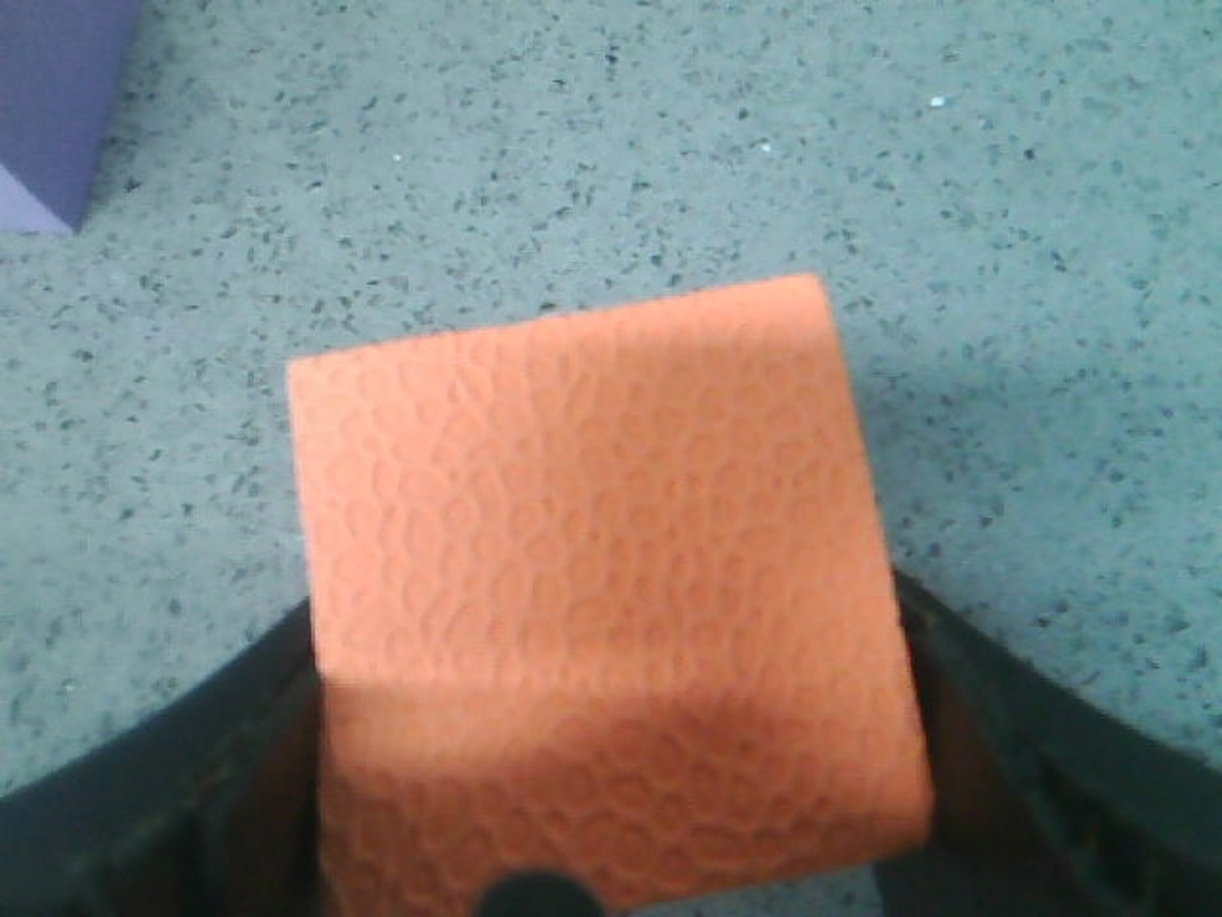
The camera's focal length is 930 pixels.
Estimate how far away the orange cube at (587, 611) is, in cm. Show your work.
Actual size ≈ 5.6 cm
Edges: (315, 656), (888, 563)
Size in the image = √((888 − 315)² + (656 − 563)²) = 580 px
Depth = focal length × actual size / size in the image = 930 × 5.6 / 580 = 9.0 cm
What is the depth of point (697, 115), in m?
0.186
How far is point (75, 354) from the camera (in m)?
0.172
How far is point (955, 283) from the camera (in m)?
0.172
